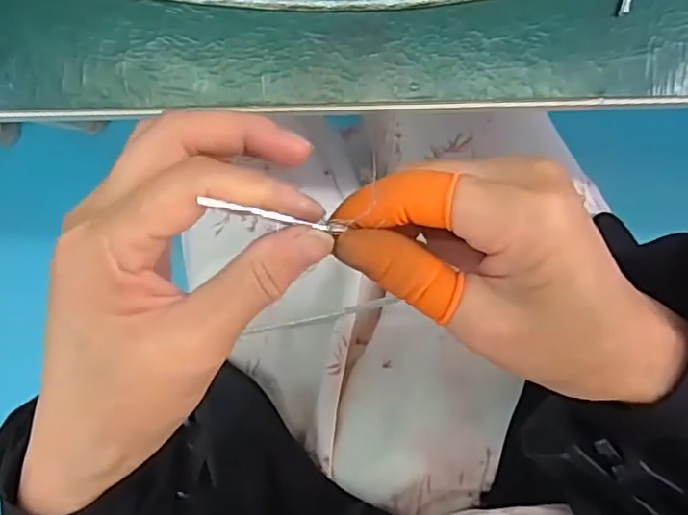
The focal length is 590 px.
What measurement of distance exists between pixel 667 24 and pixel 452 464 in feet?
0.829

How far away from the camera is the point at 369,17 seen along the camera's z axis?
250 mm

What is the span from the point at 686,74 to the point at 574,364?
5.70 inches

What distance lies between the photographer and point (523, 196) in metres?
0.185

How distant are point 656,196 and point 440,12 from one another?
1156 millimetres

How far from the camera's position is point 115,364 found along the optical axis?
0.599ft

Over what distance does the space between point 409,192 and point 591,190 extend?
0.313m

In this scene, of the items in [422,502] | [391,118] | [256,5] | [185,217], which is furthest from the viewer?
[391,118]

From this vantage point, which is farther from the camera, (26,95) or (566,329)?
(26,95)

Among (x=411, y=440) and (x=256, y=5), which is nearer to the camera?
(x=256, y=5)

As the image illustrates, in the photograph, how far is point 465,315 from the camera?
0.659 feet

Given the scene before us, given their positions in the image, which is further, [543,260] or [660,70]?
[660,70]

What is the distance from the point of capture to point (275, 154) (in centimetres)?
20.5

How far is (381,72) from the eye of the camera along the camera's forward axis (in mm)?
254

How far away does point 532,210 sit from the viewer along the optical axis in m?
0.183

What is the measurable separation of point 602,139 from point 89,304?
4.201 feet

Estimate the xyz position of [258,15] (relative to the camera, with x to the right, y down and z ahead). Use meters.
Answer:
(-0.038, -0.109, 0.251)

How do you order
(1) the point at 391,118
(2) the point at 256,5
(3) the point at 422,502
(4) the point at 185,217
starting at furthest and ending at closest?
(1) the point at 391,118
(3) the point at 422,502
(2) the point at 256,5
(4) the point at 185,217

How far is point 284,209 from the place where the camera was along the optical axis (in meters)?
0.193

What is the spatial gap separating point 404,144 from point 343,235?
0.924 ft

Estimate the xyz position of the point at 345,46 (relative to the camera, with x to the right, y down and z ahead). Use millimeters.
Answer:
(1, -95, 253)

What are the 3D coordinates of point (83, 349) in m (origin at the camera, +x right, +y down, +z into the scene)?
(-0.080, 0.027, 0.180)

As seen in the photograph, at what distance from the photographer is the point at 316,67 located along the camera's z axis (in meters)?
0.254
